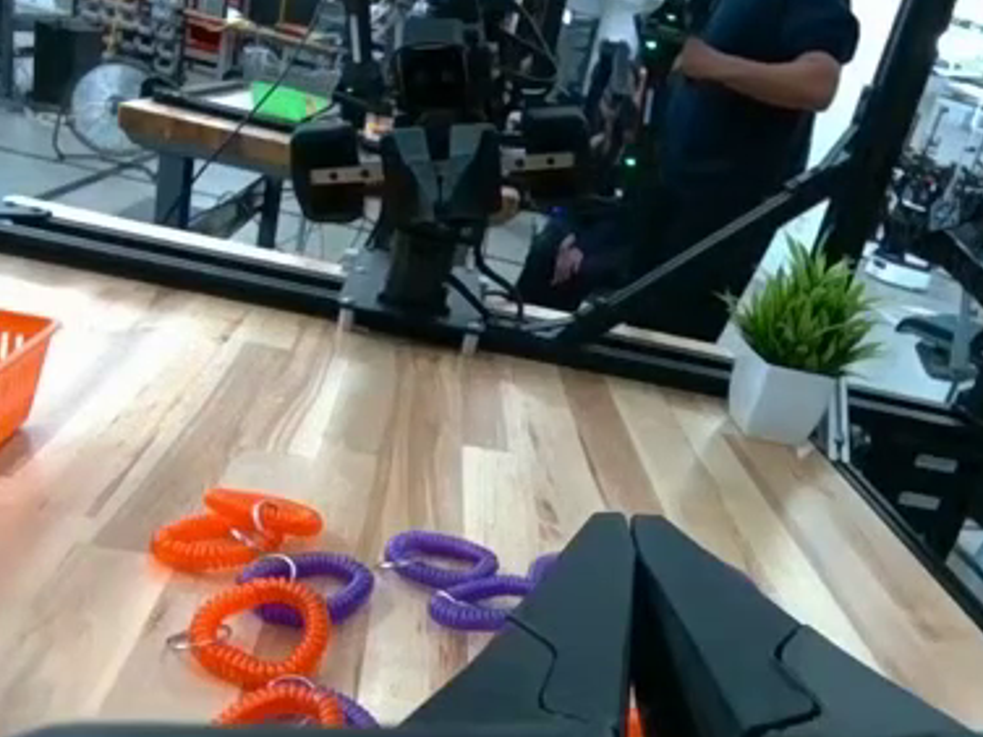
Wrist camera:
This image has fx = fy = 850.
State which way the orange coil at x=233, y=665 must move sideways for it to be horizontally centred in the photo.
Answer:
right
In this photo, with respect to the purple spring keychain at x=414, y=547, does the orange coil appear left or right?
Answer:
left
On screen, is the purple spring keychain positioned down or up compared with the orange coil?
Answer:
up
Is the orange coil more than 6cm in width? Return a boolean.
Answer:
false
